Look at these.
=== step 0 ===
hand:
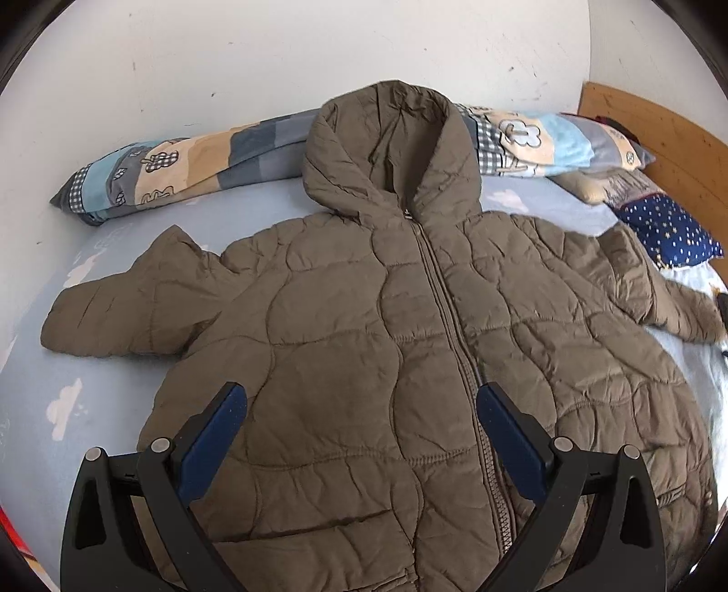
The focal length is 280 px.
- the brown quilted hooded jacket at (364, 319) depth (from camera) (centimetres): 23
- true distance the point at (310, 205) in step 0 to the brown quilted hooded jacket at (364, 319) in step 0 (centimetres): 32
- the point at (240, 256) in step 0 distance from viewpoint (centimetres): 32
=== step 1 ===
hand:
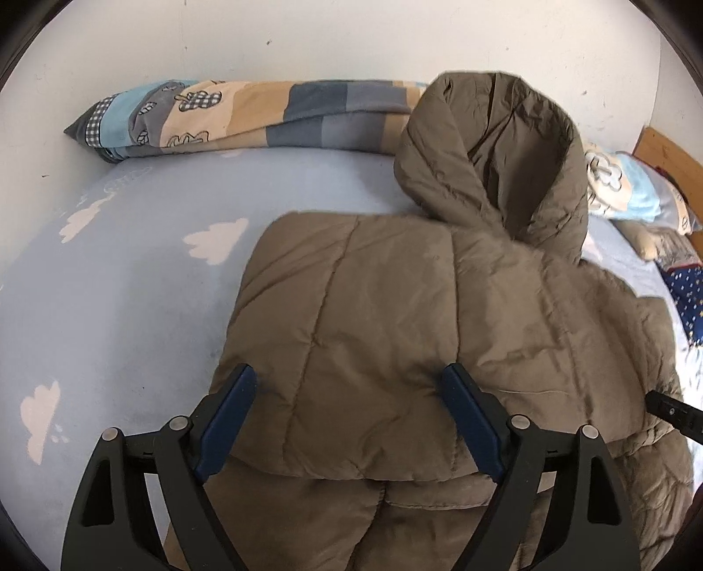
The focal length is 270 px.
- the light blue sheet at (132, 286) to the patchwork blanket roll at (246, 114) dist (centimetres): 39
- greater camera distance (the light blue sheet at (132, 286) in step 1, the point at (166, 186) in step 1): point at (166, 186) in step 1
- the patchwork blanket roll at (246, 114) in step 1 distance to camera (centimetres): 41
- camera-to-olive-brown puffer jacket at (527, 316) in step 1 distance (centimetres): 13
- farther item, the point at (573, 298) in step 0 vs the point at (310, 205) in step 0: point at (310, 205) in step 0
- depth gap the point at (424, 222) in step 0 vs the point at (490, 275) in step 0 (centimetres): 8
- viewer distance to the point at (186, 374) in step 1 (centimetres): 17
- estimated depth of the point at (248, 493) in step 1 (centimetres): 10
